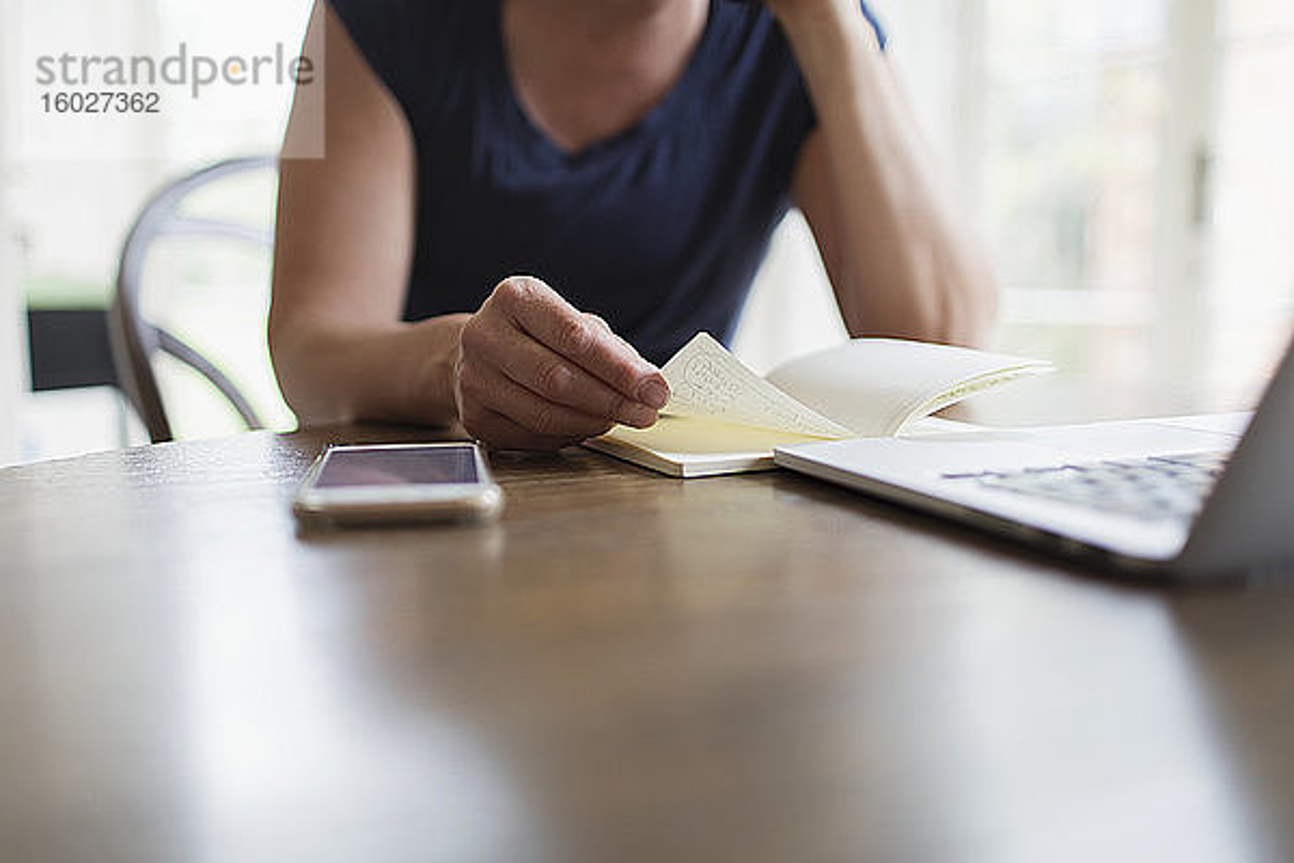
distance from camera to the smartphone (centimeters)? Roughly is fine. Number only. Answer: 77
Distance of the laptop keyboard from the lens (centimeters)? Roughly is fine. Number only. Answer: 76
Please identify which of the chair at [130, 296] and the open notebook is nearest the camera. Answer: open notebook
